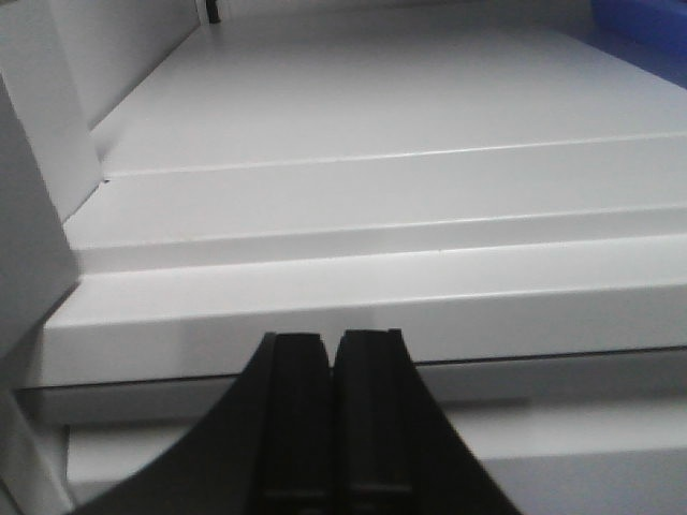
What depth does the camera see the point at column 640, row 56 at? 316 mm.
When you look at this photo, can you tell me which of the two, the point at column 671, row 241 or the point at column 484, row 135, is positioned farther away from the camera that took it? The point at column 484, row 135.
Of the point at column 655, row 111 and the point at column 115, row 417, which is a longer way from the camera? The point at column 655, row 111.
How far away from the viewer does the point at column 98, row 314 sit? 157 mm.
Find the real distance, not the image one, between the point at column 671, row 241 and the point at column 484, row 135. 89 mm.
